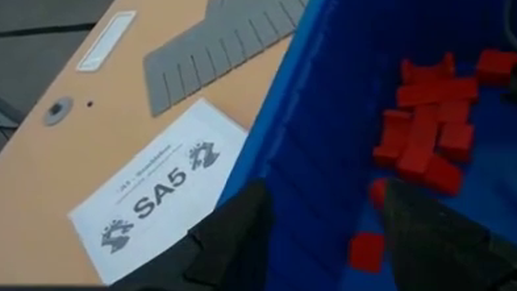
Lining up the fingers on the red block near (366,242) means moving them 0.064 meters to the right and 0.207 meters down.
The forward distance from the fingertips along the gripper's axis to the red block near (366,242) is 0.270 meters.
